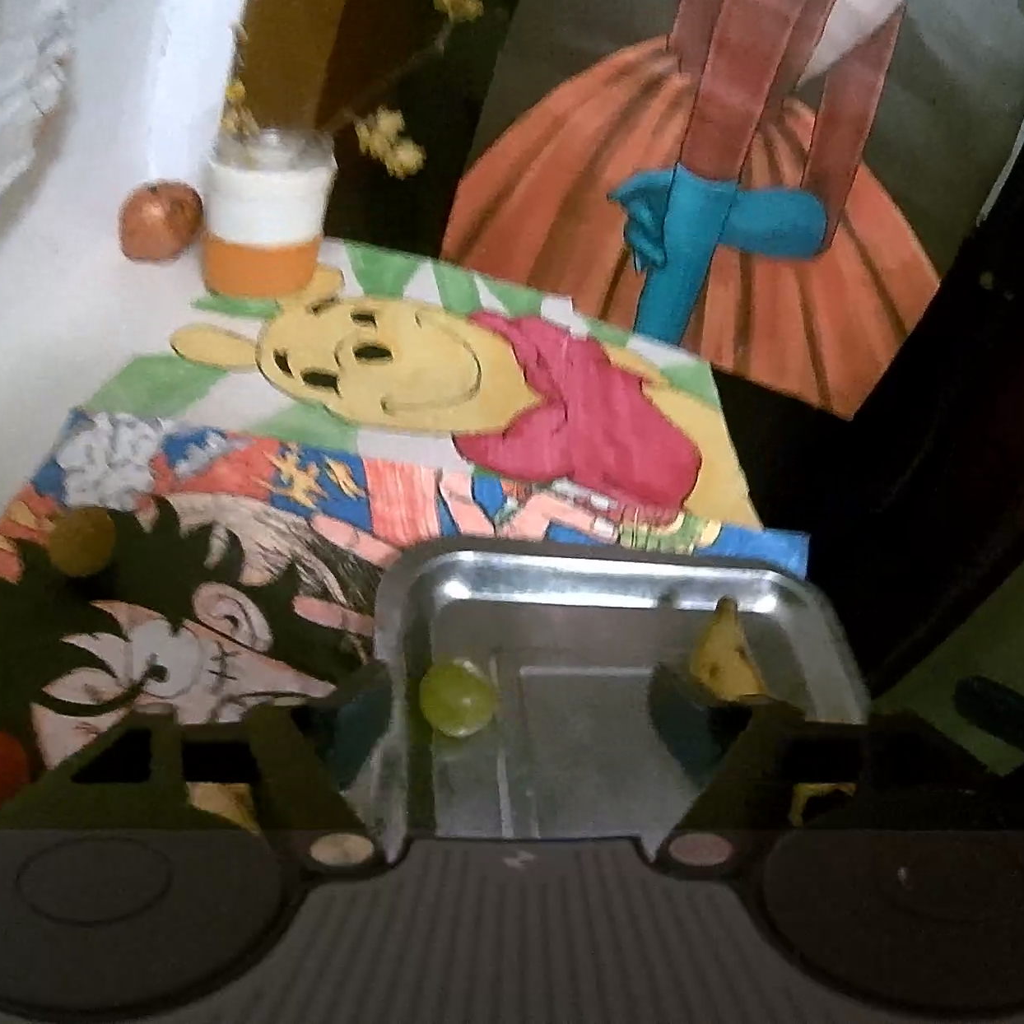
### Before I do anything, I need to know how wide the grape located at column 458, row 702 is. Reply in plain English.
The grape located at column 458, row 702 is approximately 2.6 centimeters in width.

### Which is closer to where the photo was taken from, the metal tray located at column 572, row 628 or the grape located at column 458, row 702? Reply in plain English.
In the comparison between the metal tray located at column 572, row 628 and the grape located at column 458, row 702, the closer to the camera is the grape.

